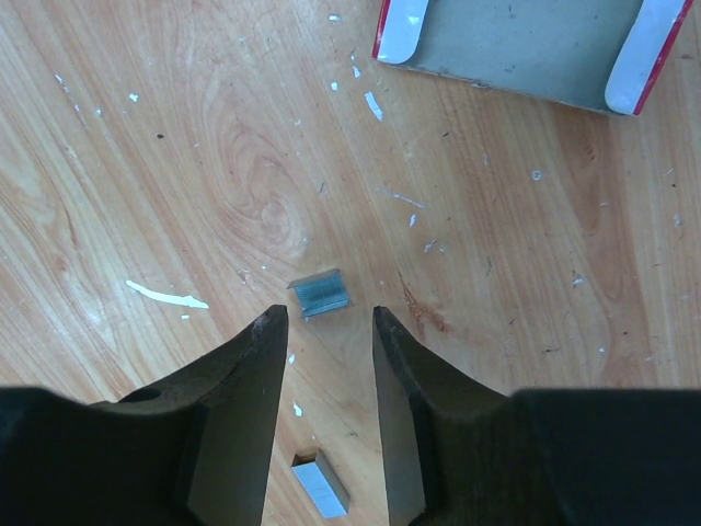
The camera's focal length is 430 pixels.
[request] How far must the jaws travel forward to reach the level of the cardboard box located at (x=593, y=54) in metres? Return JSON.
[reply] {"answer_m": 0.034}
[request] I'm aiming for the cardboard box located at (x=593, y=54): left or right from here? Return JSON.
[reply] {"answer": "right"}
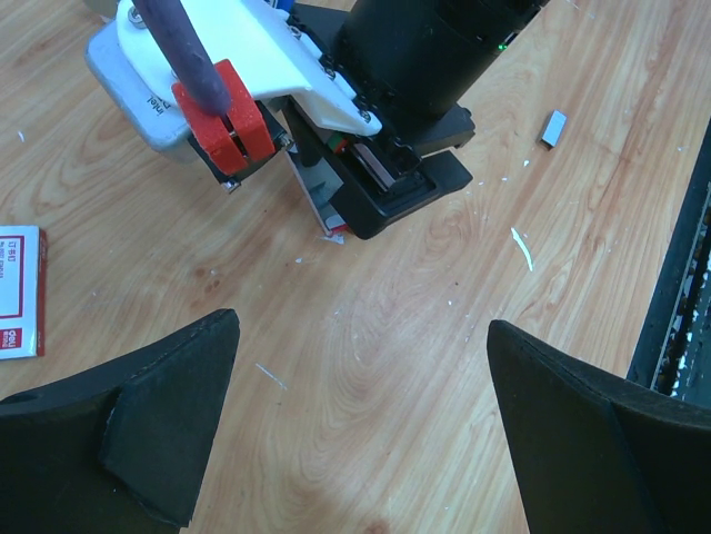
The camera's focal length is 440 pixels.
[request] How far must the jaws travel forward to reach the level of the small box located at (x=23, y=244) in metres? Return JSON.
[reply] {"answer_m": 0.068}
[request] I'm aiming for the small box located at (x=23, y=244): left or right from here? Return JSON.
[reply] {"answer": "left"}
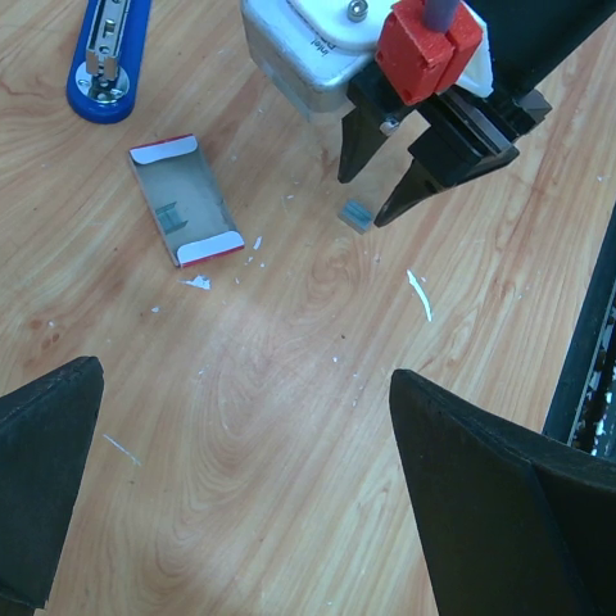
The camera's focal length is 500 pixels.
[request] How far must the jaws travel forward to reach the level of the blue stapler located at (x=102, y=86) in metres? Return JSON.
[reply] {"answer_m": 0.186}
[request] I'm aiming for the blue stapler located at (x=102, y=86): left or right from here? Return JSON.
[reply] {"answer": "left"}
